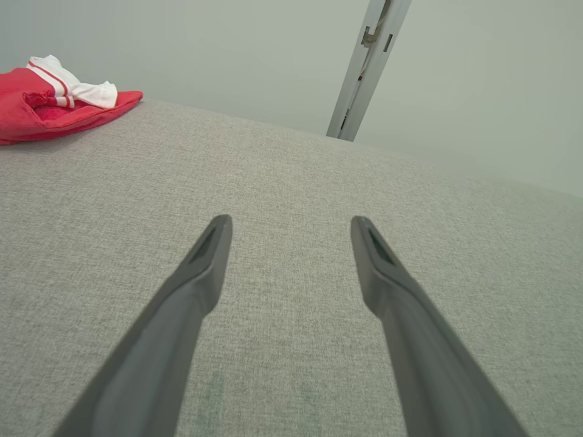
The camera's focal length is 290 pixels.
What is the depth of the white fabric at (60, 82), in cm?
30.5
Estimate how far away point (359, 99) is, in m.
0.70
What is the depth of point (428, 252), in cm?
26.3
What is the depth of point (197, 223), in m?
0.23
